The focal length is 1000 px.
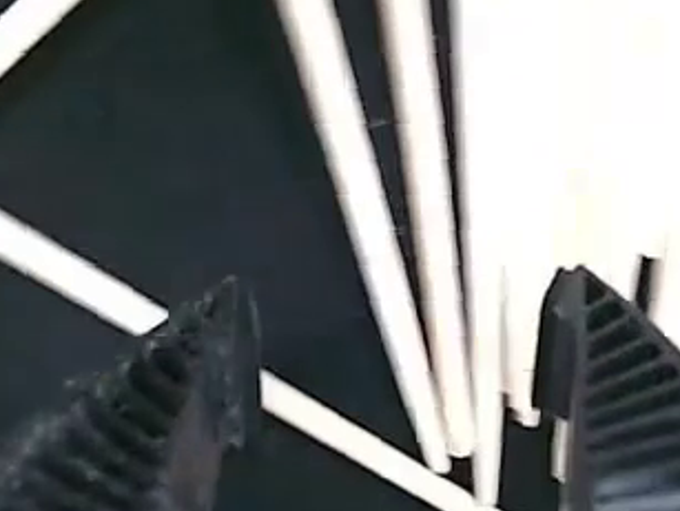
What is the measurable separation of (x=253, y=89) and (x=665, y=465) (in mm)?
95

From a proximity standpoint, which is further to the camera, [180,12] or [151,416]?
[180,12]

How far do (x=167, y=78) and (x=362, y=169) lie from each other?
37 mm

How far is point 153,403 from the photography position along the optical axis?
0.111m

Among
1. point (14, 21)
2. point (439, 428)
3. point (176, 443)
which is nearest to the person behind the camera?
point (176, 443)

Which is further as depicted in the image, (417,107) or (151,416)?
(417,107)

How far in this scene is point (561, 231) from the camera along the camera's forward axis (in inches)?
7.40

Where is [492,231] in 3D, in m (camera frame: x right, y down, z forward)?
(0.028, -0.004, 0.185)

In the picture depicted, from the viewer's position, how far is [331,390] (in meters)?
0.188

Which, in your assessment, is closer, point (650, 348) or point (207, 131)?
point (650, 348)

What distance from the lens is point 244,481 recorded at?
0.622 feet

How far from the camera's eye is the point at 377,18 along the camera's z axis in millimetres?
167

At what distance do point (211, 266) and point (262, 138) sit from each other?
0.024 m

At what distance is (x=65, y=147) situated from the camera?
162 millimetres

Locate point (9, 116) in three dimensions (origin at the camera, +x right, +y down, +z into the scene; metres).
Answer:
(-0.052, -0.022, 0.158)

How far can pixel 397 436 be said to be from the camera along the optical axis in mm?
194

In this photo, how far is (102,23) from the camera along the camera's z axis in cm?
15.7

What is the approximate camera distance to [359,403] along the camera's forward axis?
0.624 ft

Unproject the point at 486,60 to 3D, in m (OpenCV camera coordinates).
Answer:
(0.026, -0.034, 0.174)

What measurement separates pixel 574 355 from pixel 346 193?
69mm

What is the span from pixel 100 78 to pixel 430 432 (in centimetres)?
8.9

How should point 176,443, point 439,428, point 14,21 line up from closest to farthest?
1. point 176,443
2. point 14,21
3. point 439,428

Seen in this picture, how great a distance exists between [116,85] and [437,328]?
0.238ft
